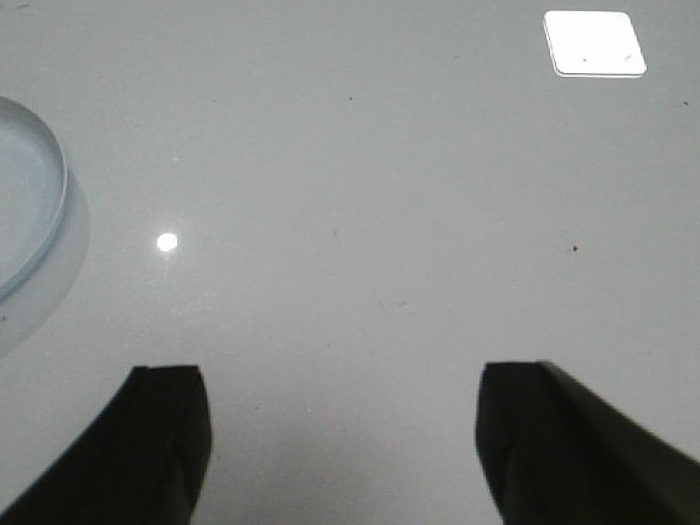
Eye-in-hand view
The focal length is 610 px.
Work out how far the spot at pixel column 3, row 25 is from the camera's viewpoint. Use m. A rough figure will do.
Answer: roughly 0.47 meters
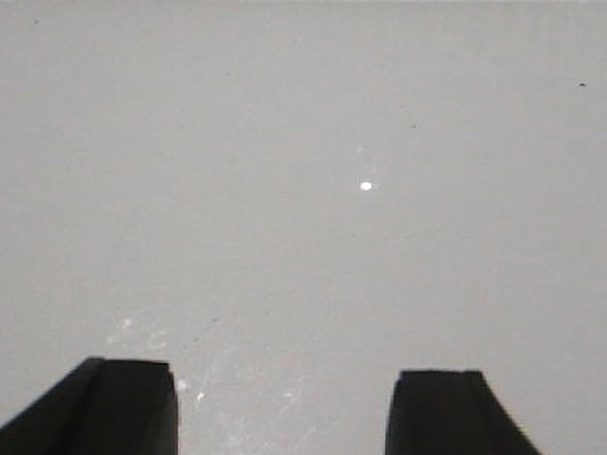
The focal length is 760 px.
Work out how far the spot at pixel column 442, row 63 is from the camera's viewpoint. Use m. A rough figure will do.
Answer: roughly 0.70 meters
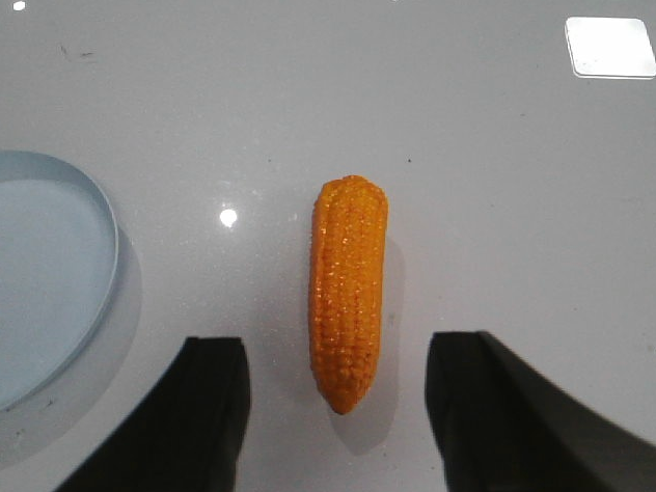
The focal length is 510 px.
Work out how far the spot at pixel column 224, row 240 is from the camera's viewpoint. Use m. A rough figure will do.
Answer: roughly 0.33 meters
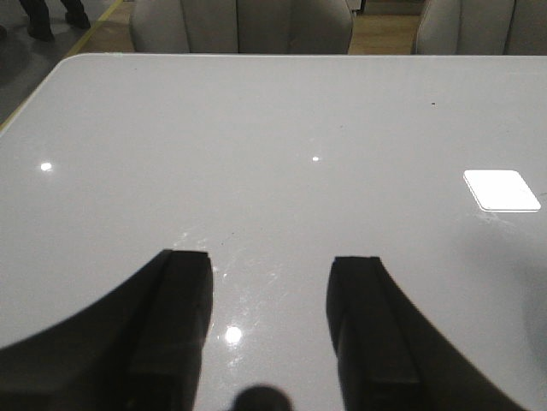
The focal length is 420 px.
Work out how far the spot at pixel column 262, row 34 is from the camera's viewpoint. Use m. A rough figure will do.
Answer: roughly 1.01 meters
